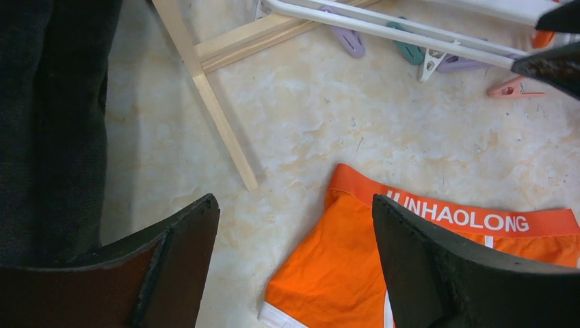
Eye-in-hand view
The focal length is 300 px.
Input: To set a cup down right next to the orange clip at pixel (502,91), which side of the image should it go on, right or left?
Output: right
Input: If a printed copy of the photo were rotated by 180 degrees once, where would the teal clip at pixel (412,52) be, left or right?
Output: left
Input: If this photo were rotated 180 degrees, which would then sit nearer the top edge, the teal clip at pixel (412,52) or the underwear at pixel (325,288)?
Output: the underwear
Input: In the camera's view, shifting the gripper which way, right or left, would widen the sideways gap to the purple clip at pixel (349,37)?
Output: left
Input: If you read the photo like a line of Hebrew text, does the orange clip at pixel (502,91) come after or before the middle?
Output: before
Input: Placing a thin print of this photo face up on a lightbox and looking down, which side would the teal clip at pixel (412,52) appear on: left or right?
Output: right
